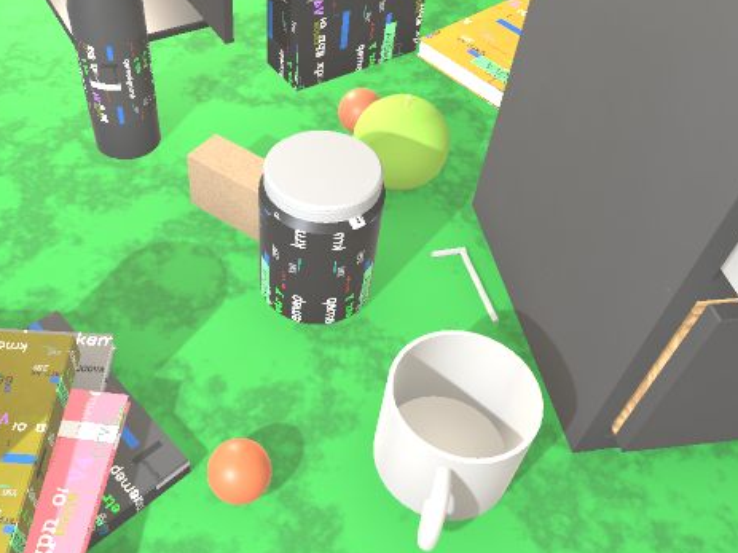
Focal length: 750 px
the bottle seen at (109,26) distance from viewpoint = 56.0 cm
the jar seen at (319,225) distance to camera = 47.9 cm
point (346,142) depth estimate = 51.1 cm
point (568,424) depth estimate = 51.4 cm
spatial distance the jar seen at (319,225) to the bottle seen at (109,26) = 24.7 cm
